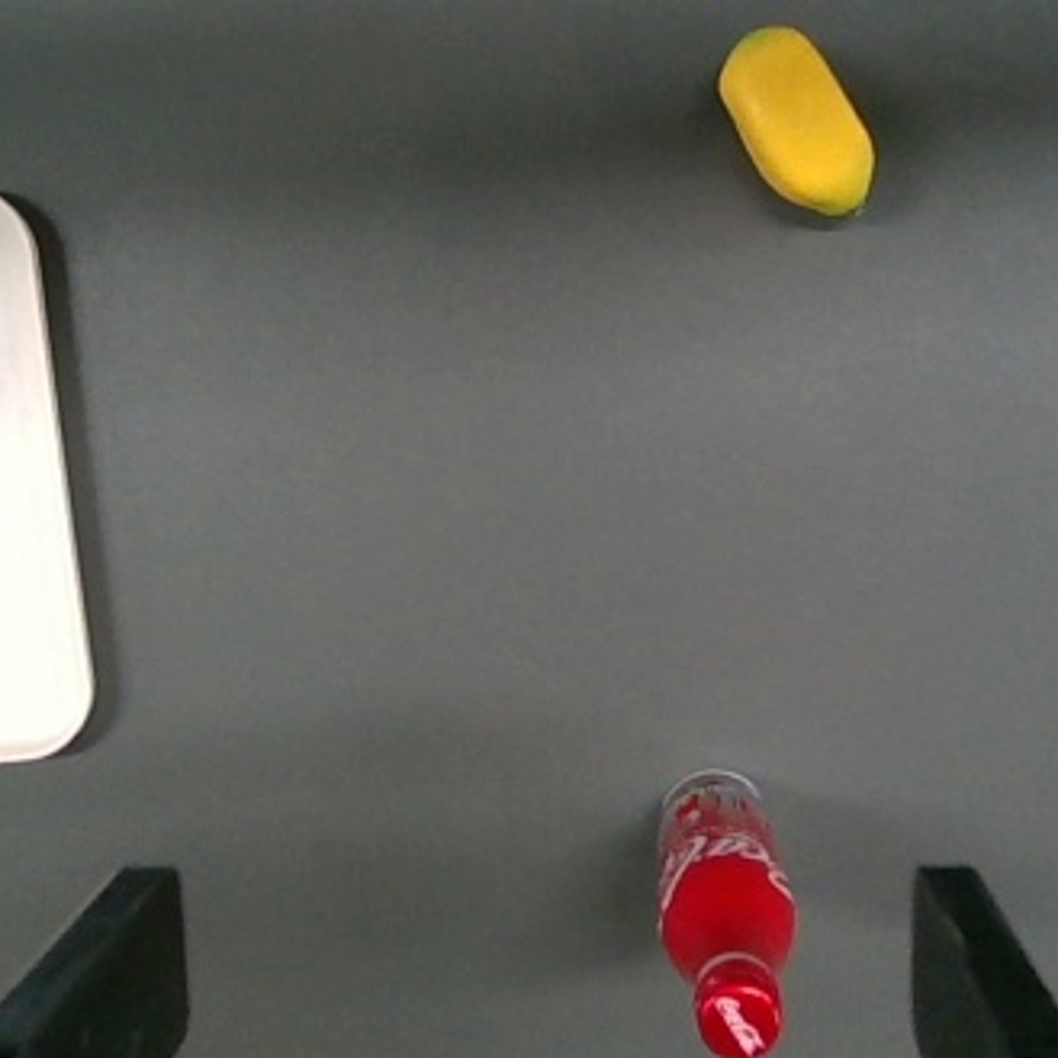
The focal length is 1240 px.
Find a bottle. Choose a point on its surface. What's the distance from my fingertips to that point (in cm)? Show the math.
Where the fingertips would meet: pixel (535, 890), depth ≈ 15.5 cm
Bottle: pixel (721, 895), depth ≈ 44.7 cm
Ahead = object depth - fingertip depth = 44.7 - 15.5 = 29.2 cm
Right of the fingertips ≈ 4.9 cm
Down from the fingertips ≈ 10.3 cm
Straight-line distance = sqrt(ahead^2 + right^2 + down^2) = sqrt(29.2^2 + 4.9^2 + 10.3^2) = 31.3 cm
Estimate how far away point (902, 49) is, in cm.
55.4
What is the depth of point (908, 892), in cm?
57.4
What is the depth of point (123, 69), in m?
0.563
